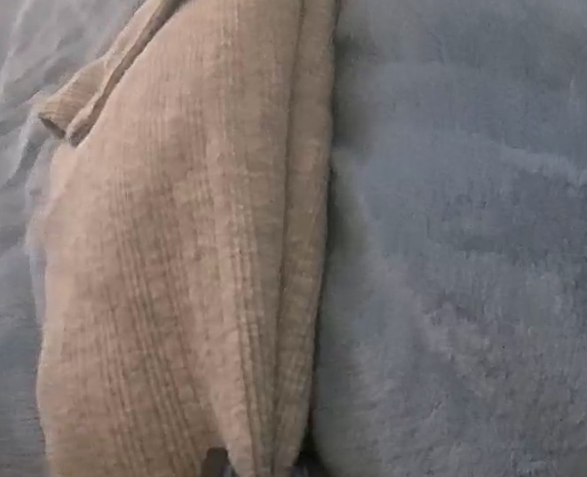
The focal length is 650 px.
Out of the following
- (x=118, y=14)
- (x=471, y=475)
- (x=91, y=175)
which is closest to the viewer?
(x=471, y=475)

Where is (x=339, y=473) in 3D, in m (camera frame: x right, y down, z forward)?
(0.009, 0.046, 0.126)

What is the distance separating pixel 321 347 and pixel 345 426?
18mm

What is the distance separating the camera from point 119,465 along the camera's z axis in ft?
0.428

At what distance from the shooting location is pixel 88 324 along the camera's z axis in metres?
0.140

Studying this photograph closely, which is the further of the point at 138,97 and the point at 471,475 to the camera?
the point at 138,97

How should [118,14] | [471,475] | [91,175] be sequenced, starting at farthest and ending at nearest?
1. [118,14]
2. [91,175]
3. [471,475]

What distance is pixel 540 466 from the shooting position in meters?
0.111

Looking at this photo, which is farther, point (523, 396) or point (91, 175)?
point (91, 175)

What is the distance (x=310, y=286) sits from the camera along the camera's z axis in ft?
0.461

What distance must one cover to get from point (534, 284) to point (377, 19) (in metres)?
0.100

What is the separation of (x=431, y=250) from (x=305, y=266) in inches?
1.08

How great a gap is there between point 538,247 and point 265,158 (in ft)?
0.201

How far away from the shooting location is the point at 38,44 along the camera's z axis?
0.457m

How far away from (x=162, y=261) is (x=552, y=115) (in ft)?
0.301

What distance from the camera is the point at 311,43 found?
0.176m

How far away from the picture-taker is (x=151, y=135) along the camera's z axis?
15.4 cm

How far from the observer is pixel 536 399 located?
116 mm

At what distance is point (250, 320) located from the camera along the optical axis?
13.0 cm

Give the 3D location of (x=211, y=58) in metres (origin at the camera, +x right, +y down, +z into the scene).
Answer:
(-0.020, -0.045, 0.160)

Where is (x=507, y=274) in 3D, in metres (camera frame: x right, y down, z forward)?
(0.043, 0.007, 0.130)

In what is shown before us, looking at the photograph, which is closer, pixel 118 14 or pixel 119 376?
pixel 119 376

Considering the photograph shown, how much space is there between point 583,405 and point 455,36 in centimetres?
10.2
